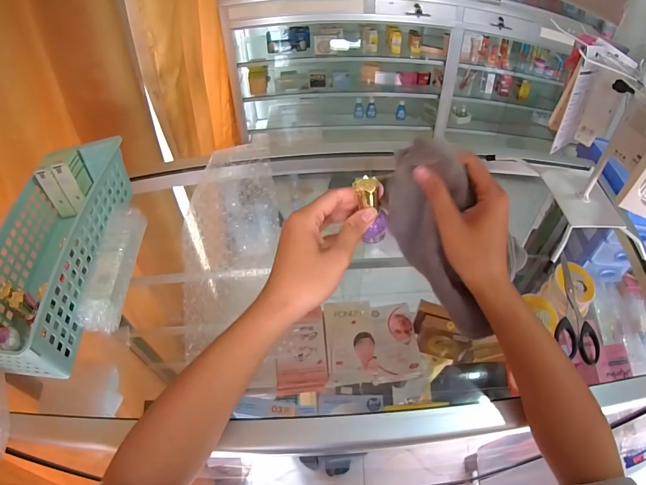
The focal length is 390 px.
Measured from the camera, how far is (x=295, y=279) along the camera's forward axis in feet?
0.987

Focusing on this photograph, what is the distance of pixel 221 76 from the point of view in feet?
5.007

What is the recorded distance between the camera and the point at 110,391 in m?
0.524

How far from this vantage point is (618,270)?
602mm

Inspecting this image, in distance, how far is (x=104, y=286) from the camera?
348 mm

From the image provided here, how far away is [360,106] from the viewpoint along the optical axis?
5.829 ft

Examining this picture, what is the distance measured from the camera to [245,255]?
16.15 inches

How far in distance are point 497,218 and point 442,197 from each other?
0.048 meters

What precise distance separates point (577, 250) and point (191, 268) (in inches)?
24.52

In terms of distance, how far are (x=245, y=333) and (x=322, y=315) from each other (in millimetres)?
297

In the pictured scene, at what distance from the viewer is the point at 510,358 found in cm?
29.0

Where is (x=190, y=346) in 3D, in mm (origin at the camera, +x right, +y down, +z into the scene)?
(-126, 94, 343)

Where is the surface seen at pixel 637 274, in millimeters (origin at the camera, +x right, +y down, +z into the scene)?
(437, 15, 413)

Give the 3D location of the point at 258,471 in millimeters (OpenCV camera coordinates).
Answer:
(-217, 753, 1121)

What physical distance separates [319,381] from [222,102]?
4.831 feet

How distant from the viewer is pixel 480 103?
1.729 m
